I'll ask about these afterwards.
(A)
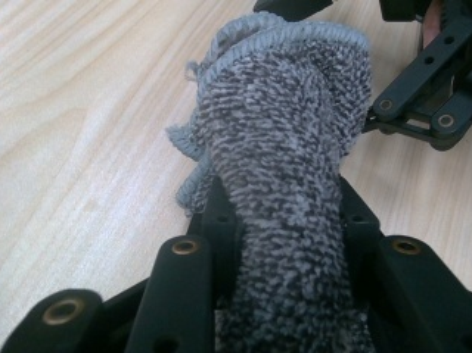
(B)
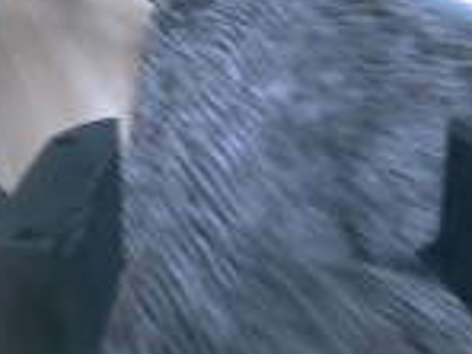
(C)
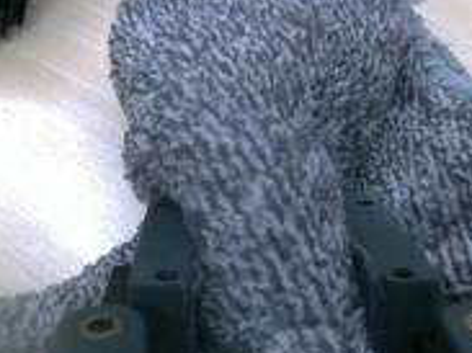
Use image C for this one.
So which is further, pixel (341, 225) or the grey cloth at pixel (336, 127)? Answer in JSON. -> {"estimate": "grey cloth at pixel (336, 127)"}
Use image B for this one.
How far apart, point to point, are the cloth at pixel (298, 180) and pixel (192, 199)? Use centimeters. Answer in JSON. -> {"estimate_cm": 2.0}
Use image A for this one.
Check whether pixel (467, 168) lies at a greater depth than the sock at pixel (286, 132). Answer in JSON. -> {"estimate": true}
